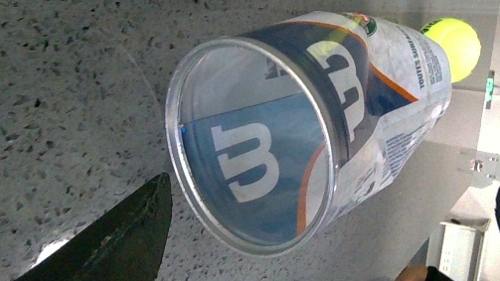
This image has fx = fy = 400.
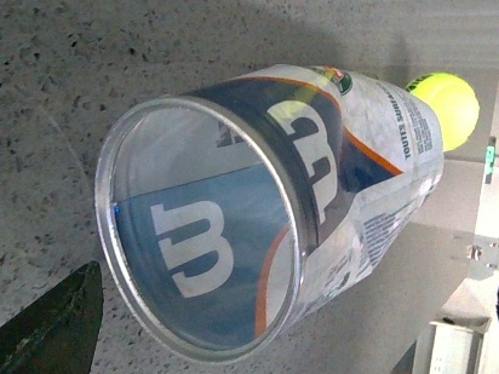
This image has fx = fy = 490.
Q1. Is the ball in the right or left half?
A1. right

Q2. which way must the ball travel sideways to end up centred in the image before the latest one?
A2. left

